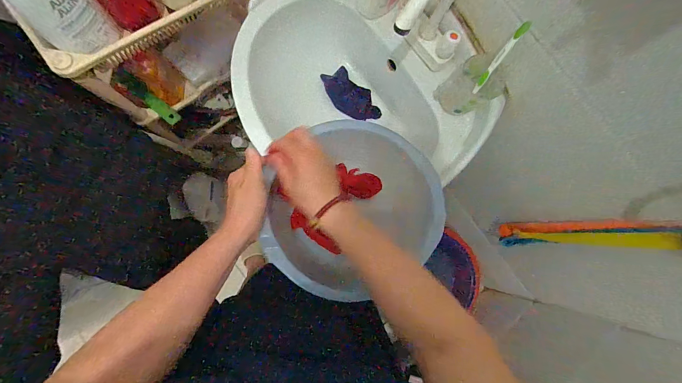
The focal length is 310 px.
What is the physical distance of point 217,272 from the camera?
0.36m

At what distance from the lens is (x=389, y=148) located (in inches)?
19.18

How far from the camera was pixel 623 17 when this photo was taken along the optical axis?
439 millimetres

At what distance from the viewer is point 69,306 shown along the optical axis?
499mm

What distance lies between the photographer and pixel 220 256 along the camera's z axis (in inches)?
14.52

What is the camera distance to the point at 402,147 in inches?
18.94

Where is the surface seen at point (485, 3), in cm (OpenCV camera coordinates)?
(26.3, -34.2, 55.6)

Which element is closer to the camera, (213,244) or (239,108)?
(213,244)

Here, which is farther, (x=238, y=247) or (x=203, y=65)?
(x=203, y=65)

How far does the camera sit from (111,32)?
0.54m

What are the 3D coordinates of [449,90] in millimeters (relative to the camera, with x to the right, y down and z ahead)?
(216, -202, 609)

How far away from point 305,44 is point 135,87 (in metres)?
0.39

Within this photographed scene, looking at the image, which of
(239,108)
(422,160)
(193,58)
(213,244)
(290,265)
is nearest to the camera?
(213,244)

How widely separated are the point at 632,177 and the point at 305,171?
0.58 meters

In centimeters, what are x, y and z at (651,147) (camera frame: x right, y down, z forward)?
(50.7, -7.1, 50.0)

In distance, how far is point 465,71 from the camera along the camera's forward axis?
1.941ft

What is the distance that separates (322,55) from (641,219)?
2.279 feet

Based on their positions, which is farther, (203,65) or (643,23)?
(203,65)

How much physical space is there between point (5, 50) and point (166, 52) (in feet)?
0.93

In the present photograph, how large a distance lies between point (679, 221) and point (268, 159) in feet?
2.05

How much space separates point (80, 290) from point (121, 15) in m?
0.48

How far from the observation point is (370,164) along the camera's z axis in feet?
1.63

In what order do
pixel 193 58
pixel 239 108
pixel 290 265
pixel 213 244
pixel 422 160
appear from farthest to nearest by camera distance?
1. pixel 193 58
2. pixel 239 108
3. pixel 422 160
4. pixel 290 265
5. pixel 213 244
